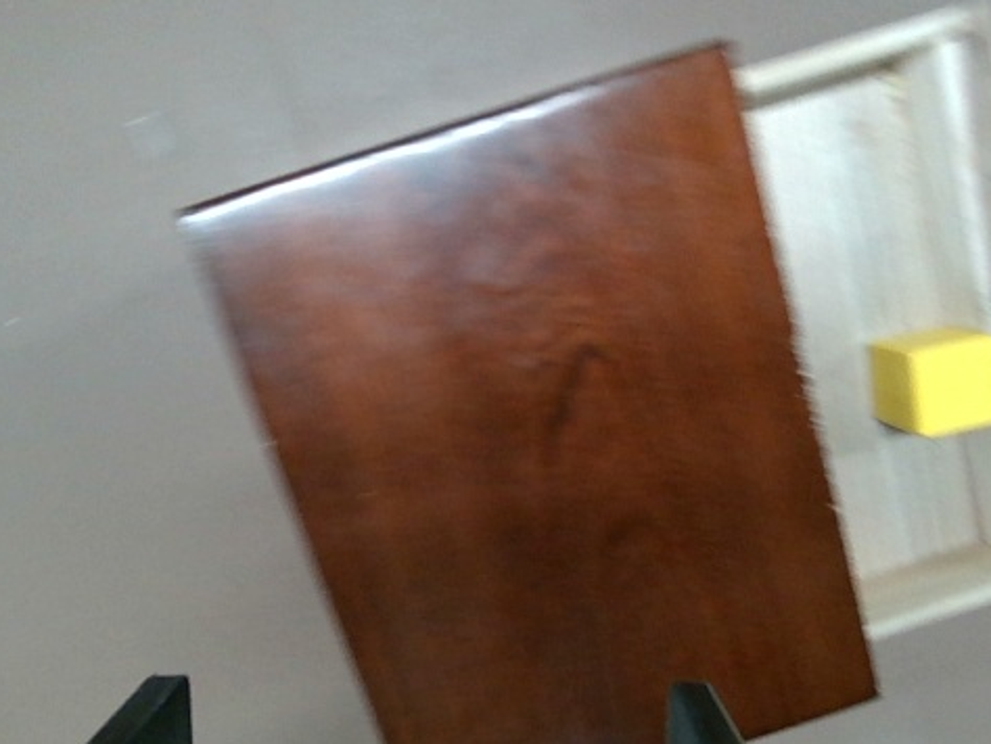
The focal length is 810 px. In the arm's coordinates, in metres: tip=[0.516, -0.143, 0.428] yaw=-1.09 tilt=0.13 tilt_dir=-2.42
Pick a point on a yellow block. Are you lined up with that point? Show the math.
Yellow block: pixel (933, 375)
Where the gripper would land: (445, 423)
Offset right in the image ≈ 0.266 m
Offset up in the image ≈ 0.006 m
Image right, in the arm's axes = (cos(yaw), sin(yaw)) = (cos(-1.09), sin(-1.09)) = (0.462, -0.887)
Image up, in the arm's axes = (-sin(yaw), cos(yaw)) = (0.887, 0.462)
Move = offset right * image right + offset up * image up = 0.266 * (0.462, -0.887) + 0.006 * (0.887, 0.462) = (0.128, -0.233) m
Goal = tip + move = (0.516, -0.143) + (0.128, -0.233) = (0.644, -0.376) m
Length of the move = sqrt(0.128^2 + (-0.233)^2) = 0.266 m
Lined up (within 0.02 m)? 0.266 >= 0.02, so no
